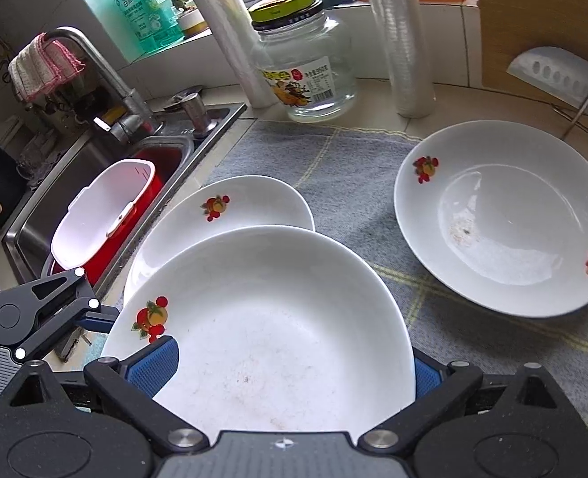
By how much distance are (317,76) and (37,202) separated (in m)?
0.805

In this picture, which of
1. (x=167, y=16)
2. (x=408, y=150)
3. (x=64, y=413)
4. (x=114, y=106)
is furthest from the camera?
(x=114, y=106)

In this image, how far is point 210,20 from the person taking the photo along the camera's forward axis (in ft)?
1.138

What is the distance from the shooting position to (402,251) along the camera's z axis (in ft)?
0.801

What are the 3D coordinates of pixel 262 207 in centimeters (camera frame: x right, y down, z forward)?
(-2.9, -2.9, 30.4)

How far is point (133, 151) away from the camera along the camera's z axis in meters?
0.557

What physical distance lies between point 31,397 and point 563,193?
1.111ft

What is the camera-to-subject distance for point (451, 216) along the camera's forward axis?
0.784 ft

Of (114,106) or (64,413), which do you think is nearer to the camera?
(64,413)

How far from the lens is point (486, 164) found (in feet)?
0.820

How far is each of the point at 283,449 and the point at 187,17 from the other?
2.129ft

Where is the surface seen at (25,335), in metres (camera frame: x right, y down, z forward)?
(-0.169, 0.057, 0.152)

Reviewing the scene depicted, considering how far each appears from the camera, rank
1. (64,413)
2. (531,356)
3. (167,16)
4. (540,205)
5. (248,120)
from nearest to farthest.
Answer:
(64,413), (531,356), (540,205), (248,120), (167,16)

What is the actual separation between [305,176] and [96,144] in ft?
2.491

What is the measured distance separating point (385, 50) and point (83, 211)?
20.82 inches

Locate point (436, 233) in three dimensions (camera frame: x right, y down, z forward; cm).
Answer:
(10.5, -0.5, 23.1)

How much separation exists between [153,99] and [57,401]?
77.6 cm

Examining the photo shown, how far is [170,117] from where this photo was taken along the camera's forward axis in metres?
0.563

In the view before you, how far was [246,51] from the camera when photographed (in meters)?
0.384

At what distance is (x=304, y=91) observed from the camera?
1.141 ft

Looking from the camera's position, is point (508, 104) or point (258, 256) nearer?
point (258, 256)

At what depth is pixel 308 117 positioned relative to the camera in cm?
38.2

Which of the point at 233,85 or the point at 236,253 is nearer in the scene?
the point at 236,253
